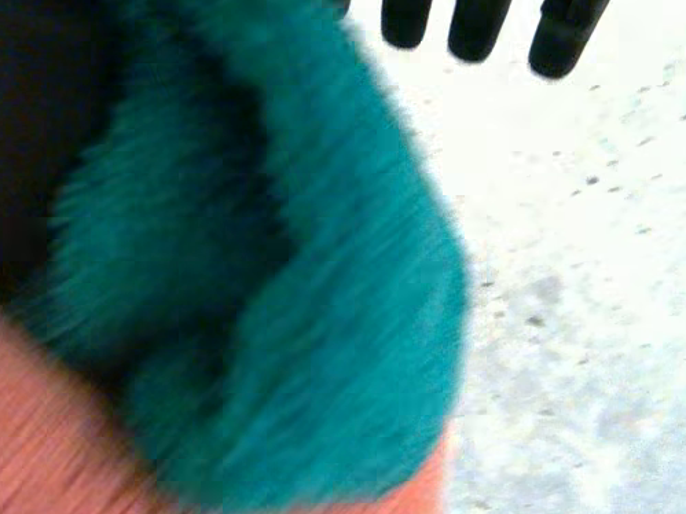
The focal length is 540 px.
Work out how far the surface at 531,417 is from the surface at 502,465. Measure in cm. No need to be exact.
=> Approximately 5 cm.
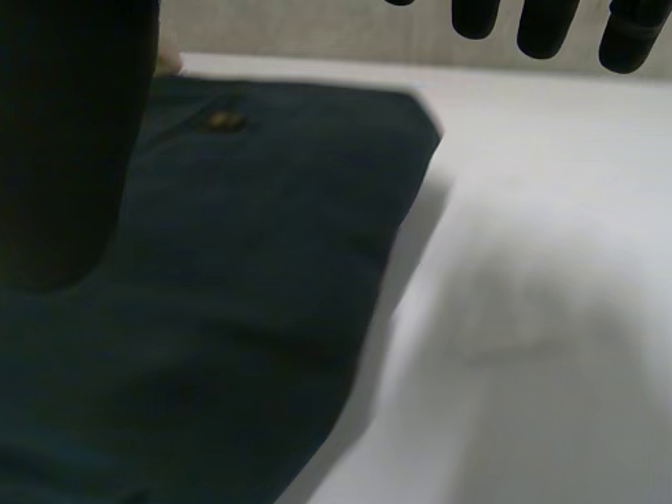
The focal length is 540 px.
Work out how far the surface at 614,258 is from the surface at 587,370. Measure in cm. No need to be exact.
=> Approximately 8 cm.
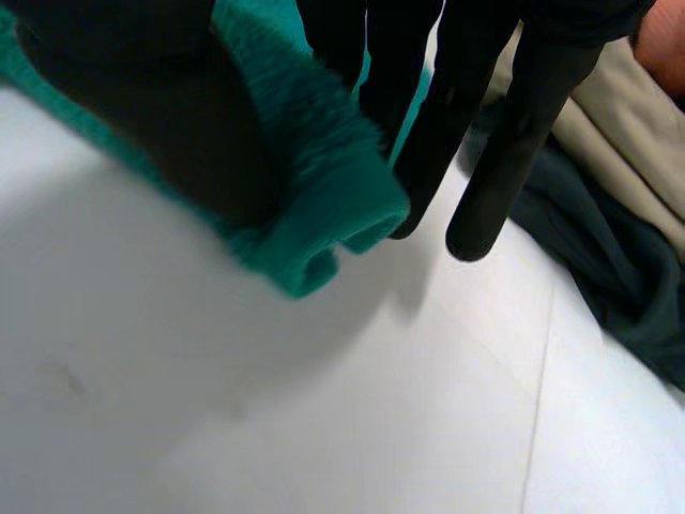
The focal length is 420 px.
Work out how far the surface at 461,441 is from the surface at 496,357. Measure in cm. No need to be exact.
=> Approximately 4 cm.
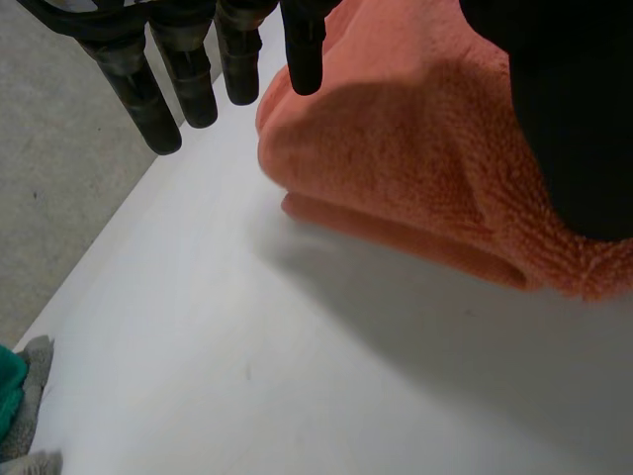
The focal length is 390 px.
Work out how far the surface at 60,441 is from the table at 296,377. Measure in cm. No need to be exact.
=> Approximately 23 cm.
